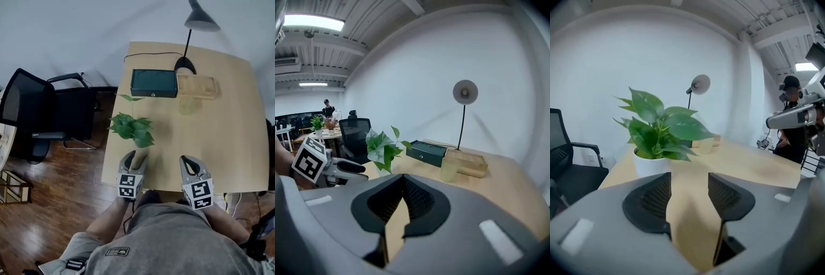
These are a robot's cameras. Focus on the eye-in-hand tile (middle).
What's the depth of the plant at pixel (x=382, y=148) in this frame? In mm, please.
238 mm
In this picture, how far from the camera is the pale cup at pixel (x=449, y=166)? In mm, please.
315 mm
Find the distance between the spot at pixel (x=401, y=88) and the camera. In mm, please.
1058 mm
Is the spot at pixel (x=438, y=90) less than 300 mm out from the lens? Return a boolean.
false
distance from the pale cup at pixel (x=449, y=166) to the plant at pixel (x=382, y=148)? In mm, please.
273 mm
